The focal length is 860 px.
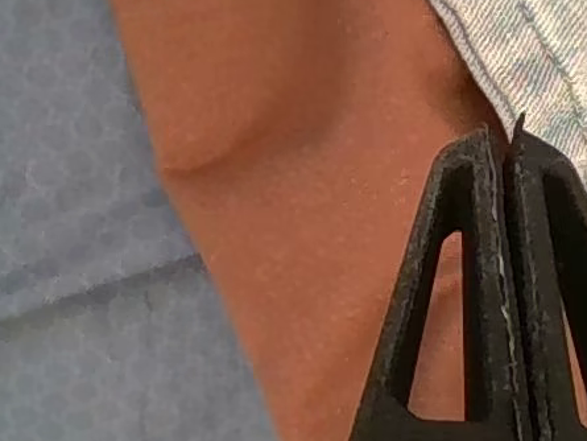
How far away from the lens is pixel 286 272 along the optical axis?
197 millimetres

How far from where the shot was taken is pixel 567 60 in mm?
160

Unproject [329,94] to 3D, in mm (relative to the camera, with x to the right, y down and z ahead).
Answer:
(9, -29, 195)

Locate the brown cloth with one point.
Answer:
(264, 34)

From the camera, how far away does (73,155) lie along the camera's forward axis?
0.221 metres

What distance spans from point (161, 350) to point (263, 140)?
63mm

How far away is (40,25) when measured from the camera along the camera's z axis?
21.8 cm

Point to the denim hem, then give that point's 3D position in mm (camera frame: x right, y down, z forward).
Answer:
(528, 60), at (47, -32, 164)

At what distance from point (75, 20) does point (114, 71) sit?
0.050ft

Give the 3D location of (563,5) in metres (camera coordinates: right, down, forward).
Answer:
(0.053, -0.042, 0.162)

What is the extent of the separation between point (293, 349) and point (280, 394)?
0.011 meters

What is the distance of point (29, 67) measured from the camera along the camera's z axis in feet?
0.717

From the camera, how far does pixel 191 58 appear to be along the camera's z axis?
8.15 inches

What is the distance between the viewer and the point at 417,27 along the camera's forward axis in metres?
0.185

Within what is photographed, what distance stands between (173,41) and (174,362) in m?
0.081

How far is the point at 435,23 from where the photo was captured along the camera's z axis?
183 mm
